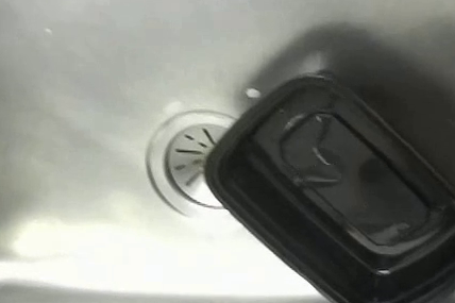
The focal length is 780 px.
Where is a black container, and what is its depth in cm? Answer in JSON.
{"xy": [318, 175], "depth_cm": 65.8}
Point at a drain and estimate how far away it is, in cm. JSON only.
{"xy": [185, 138], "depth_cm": 67.4}
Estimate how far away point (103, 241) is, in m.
0.750
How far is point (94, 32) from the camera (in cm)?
62.3
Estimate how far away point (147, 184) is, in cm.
70.5
